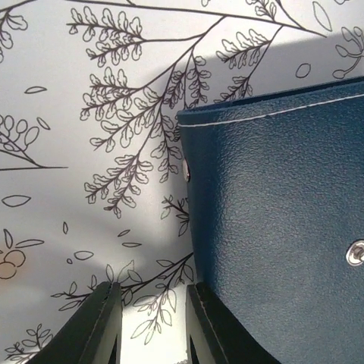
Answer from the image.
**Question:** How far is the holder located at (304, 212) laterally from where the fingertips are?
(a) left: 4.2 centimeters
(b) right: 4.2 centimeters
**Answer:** (b)

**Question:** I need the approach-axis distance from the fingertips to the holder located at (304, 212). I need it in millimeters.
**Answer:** 9 millimeters

